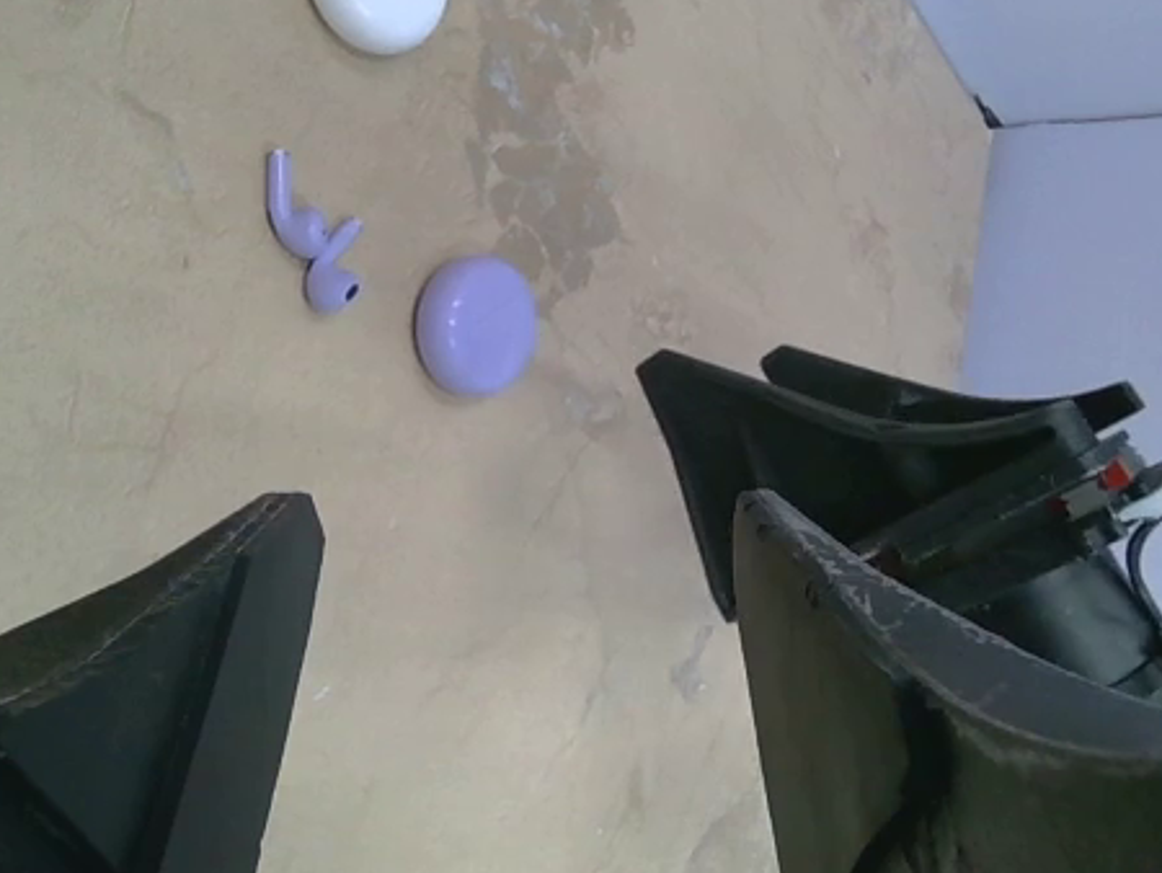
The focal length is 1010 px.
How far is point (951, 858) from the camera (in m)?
0.068
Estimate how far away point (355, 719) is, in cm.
33.4
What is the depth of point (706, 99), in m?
0.486
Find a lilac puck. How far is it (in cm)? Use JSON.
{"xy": [476, 308], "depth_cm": 34.4}
